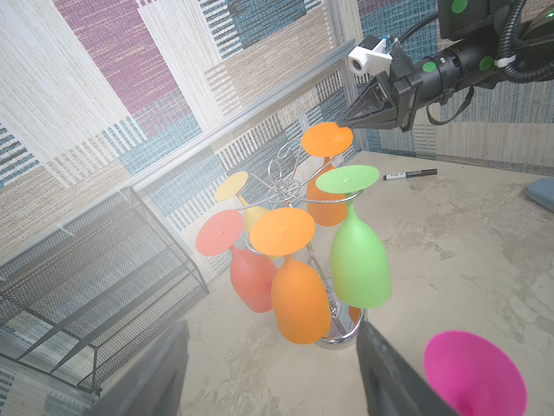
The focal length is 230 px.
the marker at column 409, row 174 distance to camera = 0.74 m.
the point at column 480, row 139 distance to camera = 0.67 m.
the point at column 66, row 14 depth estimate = 0.41 m.
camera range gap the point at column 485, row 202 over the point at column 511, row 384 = 0.33 m.
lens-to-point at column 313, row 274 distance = 0.31 m.
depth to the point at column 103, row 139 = 0.50 m.
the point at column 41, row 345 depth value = 0.55 m.
